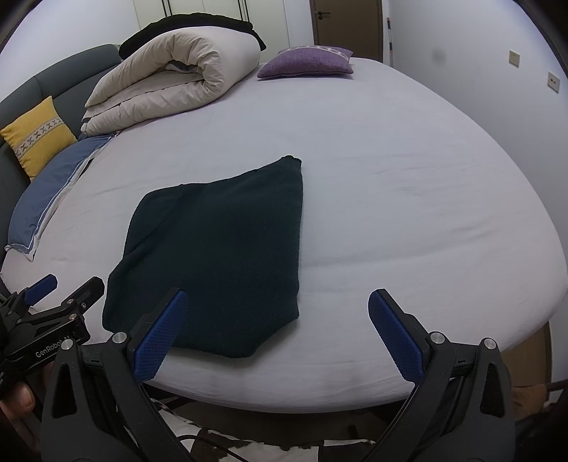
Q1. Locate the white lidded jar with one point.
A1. can't see any white lidded jar

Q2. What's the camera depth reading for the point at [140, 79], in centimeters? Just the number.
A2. 54.2

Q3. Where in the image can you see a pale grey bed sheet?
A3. [408, 213]

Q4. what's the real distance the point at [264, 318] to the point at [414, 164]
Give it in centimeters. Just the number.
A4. 35.3

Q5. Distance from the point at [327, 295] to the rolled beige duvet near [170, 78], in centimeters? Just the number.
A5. 80.0

